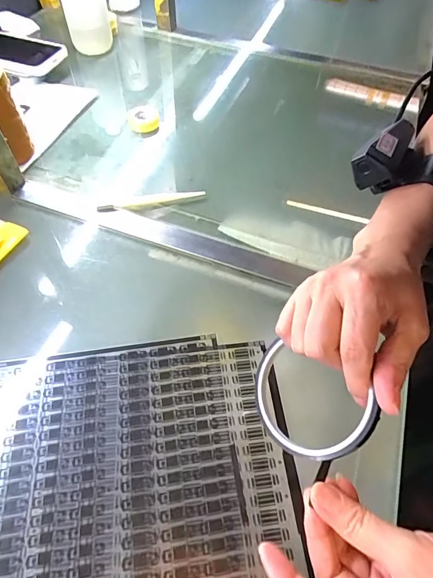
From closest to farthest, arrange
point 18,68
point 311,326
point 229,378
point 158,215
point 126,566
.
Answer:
point 311,326 → point 126,566 → point 229,378 → point 158,215 → point 18,68

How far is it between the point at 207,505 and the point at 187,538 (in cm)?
2.5

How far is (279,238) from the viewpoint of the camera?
441 millimetres

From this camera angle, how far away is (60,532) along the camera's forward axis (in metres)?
0.26

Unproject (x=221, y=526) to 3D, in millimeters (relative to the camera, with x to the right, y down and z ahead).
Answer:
(4, 175, 267)

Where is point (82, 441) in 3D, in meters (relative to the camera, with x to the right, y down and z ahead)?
(-0.110, 0.125, 0.297)

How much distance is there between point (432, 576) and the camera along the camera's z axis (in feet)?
0.56

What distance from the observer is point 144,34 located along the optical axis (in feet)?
2.44

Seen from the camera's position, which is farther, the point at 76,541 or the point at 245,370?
the point at 245,370

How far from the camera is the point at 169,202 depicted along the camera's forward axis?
0.46m

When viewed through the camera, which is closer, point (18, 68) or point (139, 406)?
point (139, 406)

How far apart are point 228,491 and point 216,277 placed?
8.23 inches

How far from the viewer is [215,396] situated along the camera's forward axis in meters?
0.32

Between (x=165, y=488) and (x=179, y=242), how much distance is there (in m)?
0.25

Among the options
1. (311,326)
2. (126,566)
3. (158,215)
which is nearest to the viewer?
(311,326)

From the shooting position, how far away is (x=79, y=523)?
0.27 m

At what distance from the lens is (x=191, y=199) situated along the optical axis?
467mm

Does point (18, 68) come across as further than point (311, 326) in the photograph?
Yes

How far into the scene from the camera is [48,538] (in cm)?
26.0

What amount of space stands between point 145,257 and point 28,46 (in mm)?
543

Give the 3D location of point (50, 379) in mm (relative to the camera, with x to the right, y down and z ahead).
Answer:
(-148, 81, 324)

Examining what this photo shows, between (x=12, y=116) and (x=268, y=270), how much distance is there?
1.213 feet

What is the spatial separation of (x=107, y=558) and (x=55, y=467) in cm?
7.7
